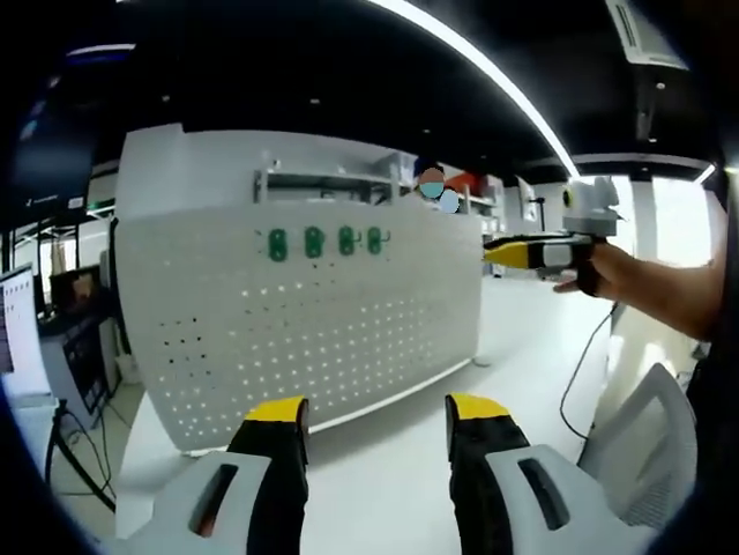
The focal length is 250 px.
### which is nearer, pixel 449,303 or pixel 432,486
pixel 432,486

### Check whether the distance from the camera to the tabletop at 381,486 exceeds 5in. Answer yes or no.
yes

### Say the depth of pixel 450,298. No need to be exact.
20in

### quick q: the pegboard at 300,311 under 7in from the cam? Answer yes or no.
no

### From where this photo was taken, how far away is pixel 394,224? No need to be exact.
16in

### Tell me: pixel 476,231 or pixel 218,157, which is nearer the camera?
pixel 476,231

### Report the depth value at pixel 438,339. No need to be exact.
20in

### I want to know how far the pegboard at 300,311 is from pixel 449,303. No need to be exact.
13in

